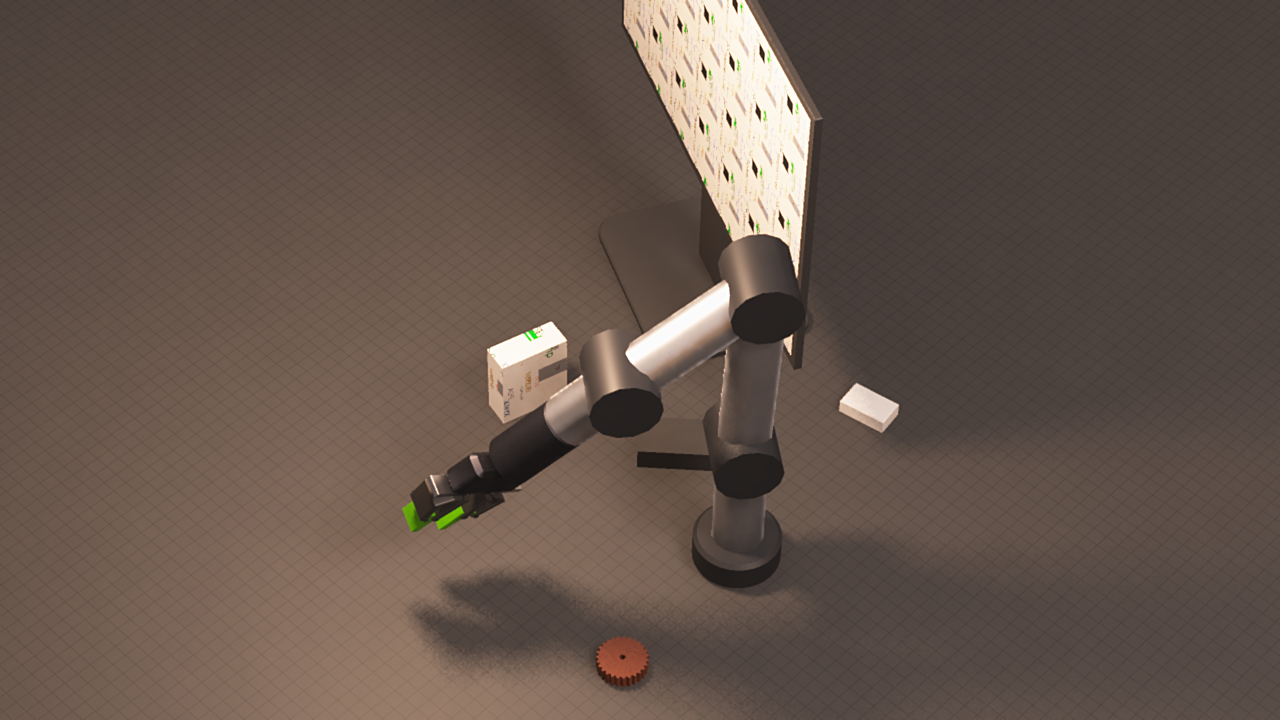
Work out how far the spot at (742, 486) is from the camera's viewpoint. Measure in cm.
Answer: Roughly 260 centimetres
How far away from the viewer does the monitor seen at (729, 148) sit, in cm?
Answer: Roughly 275 centimetres
The box seen at (526, 371) is how far from the camera, in cm?
Answer: Roughly 280 centimetres
What distance separates the block seen at (869, 407) from the camera, in cm?
Answer: Roughly 284 centimetres
Pick the farther one: the spot at (507, 113) or the gear seen at (622, 661).
Answer: The spot at (507, 113)
Find the depth of the spot at (914, 305). Measure in cm.
Answer: Roughly 296 centimetres
